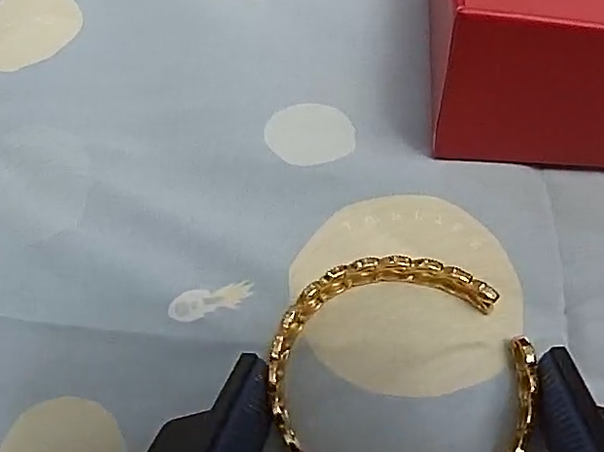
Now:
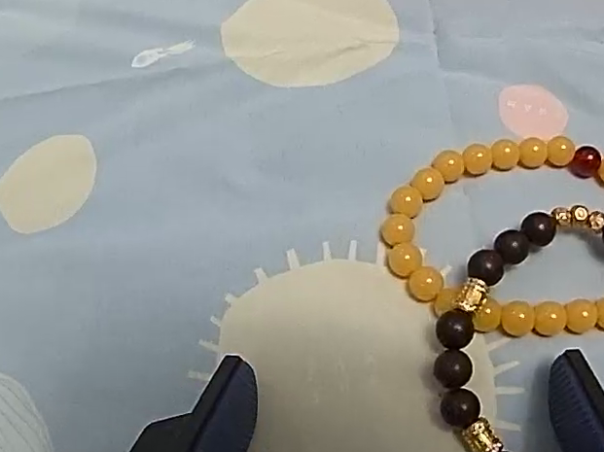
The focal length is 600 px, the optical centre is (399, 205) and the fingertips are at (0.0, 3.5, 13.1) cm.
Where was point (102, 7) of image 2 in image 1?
[121, 195]
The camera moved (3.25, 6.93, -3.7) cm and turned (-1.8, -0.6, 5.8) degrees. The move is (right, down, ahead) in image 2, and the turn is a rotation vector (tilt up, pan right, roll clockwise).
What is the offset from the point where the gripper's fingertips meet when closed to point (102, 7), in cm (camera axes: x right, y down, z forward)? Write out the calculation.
Same point in image 1: (121, 195)
Lens distortion: too large to triangulate
Estimated depth ≈ 18.5 cm
Right of the camera ≈ -10.5 cm
Down from the camera ≈ -7.0 cm
From the fingertips = (right, down, depth) - fingertips = (-10.5, -7.0, 18.5) - (0.0, 3.5, 13.1) = (-10.5, -10.5, 5.4) cm
Between the fingers? no
